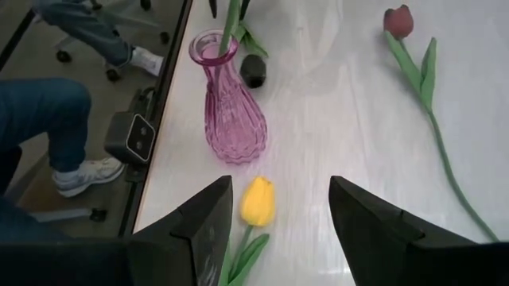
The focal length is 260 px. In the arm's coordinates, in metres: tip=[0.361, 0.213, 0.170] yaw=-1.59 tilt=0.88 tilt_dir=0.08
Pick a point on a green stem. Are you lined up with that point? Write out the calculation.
Green stem: at (460, 195)
Spot straight below the gripper: (287, 246)
Offset right in the image ~ 0.181 m
Offset up in the image ~ 0.048 m
Image right, in the arm's axes = (cos(yaw), sin(yaw)) = (cos(-1.59), sin(-1.59)) = (-0.019, -1.000)
Image up, in the arm's axes = (-sin(yaw), cos(yaw)) = (1.000, -0.019)
Move = offset right * image right + offset up * image up = 0.181 * (-0.019, -1.000) + 0.048 * (1.000, -0.019) = (0.045, -0.182) m
New position = tip + move = (0.361, 0.213) + (0.045, -0.182) = (0.406, 0.031) m
Distance to move = sqrt(0.045**2 + (-0.182)**2) = 0.187 m
Lined up (within 0.02 m)? 0.187 >= 0.02, so no
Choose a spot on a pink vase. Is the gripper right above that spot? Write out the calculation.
Pink vase: at (235, 124)
Spot straight below the gripper: (287, 246)
Offset right in the image ~ -0.045 m
Offset up in the image ~ 0.101 m
Image right, in the arm's axes = (cos(yaw), sin(yaw)) = (cos(-1.59), sin(-1.59)) = (-0.019, -1.000)
Image up, in the arm's axes = (-sin(yaw), cos(yaw)) = (1.000, -0.019)
Move = offset right * image right + offset up * image up = -0.045 * (-0.019, -1.000) + 0.101 * (1.000, -0.019) = (0.102, 0.043) m
New position = tip + move = (0.361, 0.213) + (0.102, 0.043) = (0.463, 0.256) m
Distance to move = sqrt(0.102**2 + 0.043**2) = 0.111 m
Lined up (within 0.02 m)? 0.111 >= 0.02, so no
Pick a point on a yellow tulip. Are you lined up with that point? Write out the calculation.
Yellow tulip: at (258, 199)
Spot straight below the gripper: (287, 246)
Offset right in the image ~ -0.026 m
Offset up in the image ~ 0.039 m
Image right, in the arm's axes = (cos(yaw), sin(yaw)) = (cos(-1.59), sin(-1.59)) = (-0.019, -1.000)
Image up, in the arm's axes = (-sin(yaw), cos(yaw)) = (1.000, -0.019)
Move = offset right * image right + offset up * image up = -0.026 * (-0.019, -1.000) + 0.039 * (1.000, -0.019) = (0.039, 0.025) m
New position = tip + move = (0.361, 0.213) + (0.039, 0.025) = (0.400, 0.238) m
Distance to move = sqrt(0.039**2 + 0.025**2) = 0.046 m
Lined up (within 0.02 m)? 0.046 >= 0.02, so no
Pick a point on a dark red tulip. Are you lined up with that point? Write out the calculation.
Dark red tulip: at (398, 20)
Spot straight below the gripper: (287, 246)
Offset right in the image ~ 0.168 m
Offset up in the image ~ 0.286 m
Image right, in the arm's axes = (cos(yaw), sin(yaw)) = (cos(-1.59), sin(-1.59)) = (-0.019, -1.000)
Image up, in the arm's axes = (-sin(yaw), cos(yaw)) = (1.000, -0.019)
Move = offset right * image right + offset up * image up = 0.168 * (-0.019, -1.000) + 0.286 * (1.000, -0.019) = (0.283, -0.173) m
New position = tip + move = (0.361, 0.213) + (0.283, -0.173) = (0.644, 0.040) m
Distance to move = sqrt(0.283**2 + (-0.173)**2) = 0.332 m
Lined up (within 0.02 m)? 0.332 >= 0.02, so no
